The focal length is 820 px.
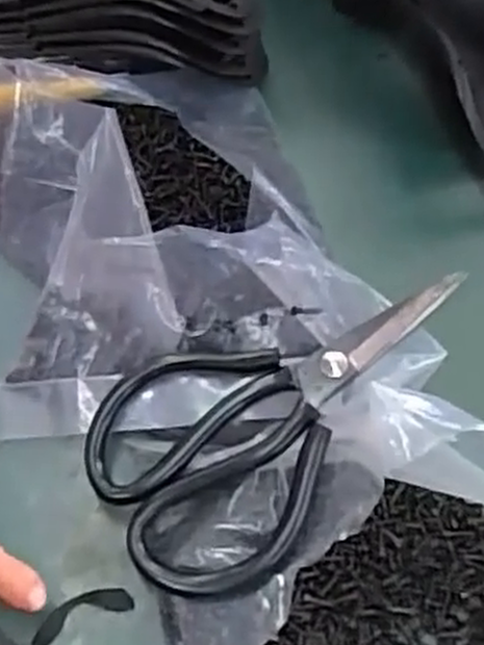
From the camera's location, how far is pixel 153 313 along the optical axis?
0.40 meters

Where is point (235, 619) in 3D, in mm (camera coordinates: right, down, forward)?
(-3, 119, 357)

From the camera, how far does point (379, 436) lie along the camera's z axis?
381mm

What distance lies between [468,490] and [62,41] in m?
0.33

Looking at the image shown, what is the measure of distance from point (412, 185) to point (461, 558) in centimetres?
21.7

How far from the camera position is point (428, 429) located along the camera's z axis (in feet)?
1.14

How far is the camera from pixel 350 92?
0.51 m

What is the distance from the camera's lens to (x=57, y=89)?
0.46 metres

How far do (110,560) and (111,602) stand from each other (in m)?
0.02

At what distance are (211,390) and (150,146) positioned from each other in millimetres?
148

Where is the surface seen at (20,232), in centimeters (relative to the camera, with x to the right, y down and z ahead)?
(-12.0, -5.0, 43.7)

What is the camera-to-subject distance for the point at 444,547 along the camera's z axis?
387 mm

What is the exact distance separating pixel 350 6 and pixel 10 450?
36.1 cm

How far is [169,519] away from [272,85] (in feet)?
0.91

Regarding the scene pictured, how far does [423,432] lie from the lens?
34.7 centimetres

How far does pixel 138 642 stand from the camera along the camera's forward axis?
1.224ft

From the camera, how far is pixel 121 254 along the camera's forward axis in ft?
1.37

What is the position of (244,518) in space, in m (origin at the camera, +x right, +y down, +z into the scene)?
(0.000, 0.083, 0.372)
